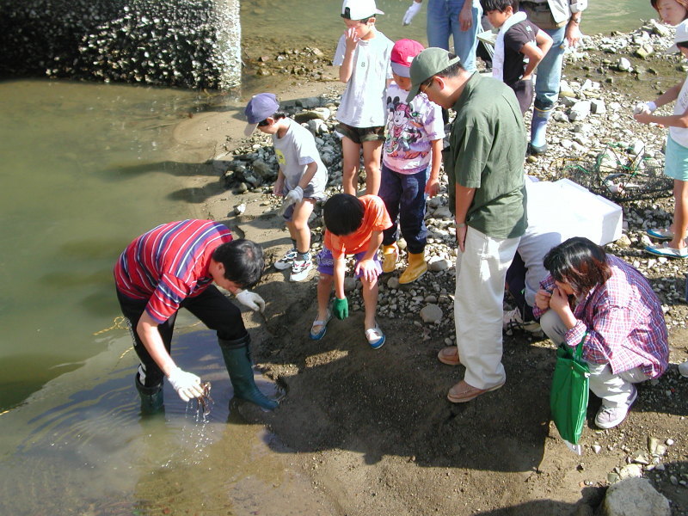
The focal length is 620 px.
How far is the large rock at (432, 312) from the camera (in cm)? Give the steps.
Endpoints: (419, 313), (443, 313)
True size ≈ 15.2 cm
Apparent size = 443 − 419 = 24 px
Depth = focal length × true size / apparent size = 620 × 15.2 / 24 = 392.7 cm
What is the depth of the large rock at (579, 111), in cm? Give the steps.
Endpoints: (568, 111), (590, 111)
True size ≈ 22.4 cm
Apparent size = 590 − 568 = 22 px
Depth = focal length × true size / apparent size = 620 × 22.4 / 22 = 631.3 cm
